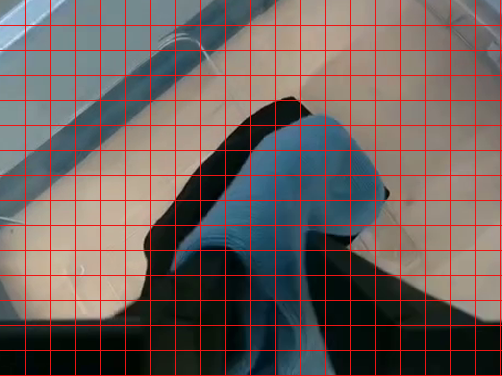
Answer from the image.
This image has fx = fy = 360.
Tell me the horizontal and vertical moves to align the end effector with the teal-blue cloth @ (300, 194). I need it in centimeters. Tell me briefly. Move 1.0 cm right and 1.6 cm up to align with the teal-blue cloth @ (300, 194).
